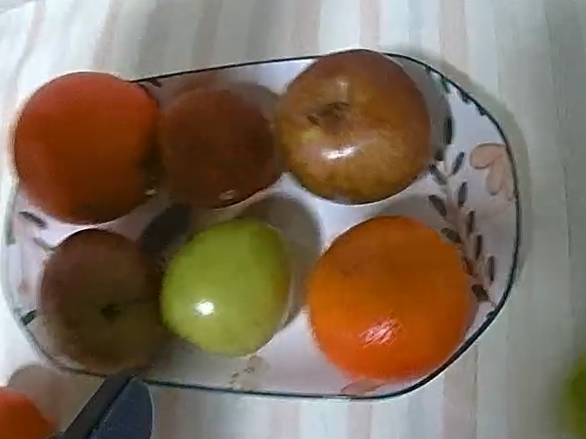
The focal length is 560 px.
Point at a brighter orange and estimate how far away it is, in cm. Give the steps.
Location: (391, 300)
Edge pixels: (369, 220), (409, 379)
Apparent span = √((409 - 369)² + (379 - 220)²) = 164 px
Real span ≈ 6.1 cm
Depth = focal length · real span / apparent span = 560 · 6.1 / 164 = 20.8 cm
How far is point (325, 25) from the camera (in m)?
0.302
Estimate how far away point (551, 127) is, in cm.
26.3
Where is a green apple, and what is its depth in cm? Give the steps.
Location: (225, 287)
Edge pixels: (217, 353), (235, 219)
Apparent span = √((235 - 217)² + (353 - 219)²) = 135 px
Real span ≈ 5.6 cm
Depth = focal length · real span / apparent span = 560 · 5.6 / 135 = 23.2 cm
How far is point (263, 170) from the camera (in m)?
0.245
